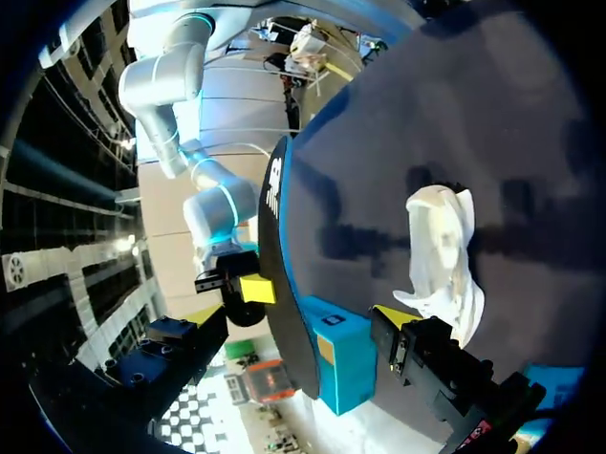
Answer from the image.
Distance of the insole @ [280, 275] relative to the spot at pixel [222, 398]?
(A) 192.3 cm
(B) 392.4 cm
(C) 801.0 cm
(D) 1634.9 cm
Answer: (C) 801.0 cm
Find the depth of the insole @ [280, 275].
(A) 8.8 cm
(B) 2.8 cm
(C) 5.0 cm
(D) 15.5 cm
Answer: (D) 15.5 cm
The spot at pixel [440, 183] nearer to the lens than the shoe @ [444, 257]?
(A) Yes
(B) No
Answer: (B) No
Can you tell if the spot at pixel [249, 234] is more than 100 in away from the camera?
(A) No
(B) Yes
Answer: (A) No
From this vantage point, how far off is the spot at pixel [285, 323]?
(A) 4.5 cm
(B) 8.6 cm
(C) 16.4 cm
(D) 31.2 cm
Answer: (C) 16.4 cm
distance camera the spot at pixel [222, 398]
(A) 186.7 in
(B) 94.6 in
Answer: (A) 186.7 in
